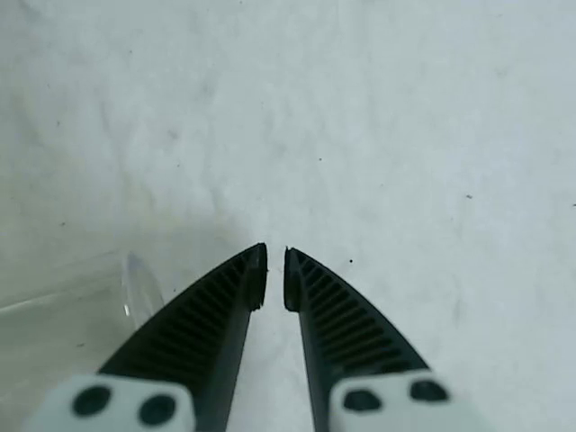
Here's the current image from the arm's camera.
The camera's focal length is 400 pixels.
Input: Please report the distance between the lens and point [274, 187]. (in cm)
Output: 15.2
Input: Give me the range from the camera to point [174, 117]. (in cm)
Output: 14.9
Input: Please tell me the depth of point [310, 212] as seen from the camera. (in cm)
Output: 15.4
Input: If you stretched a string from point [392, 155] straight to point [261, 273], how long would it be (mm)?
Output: 71
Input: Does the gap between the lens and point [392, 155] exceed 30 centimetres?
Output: nope
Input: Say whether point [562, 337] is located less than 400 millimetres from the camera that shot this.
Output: yep
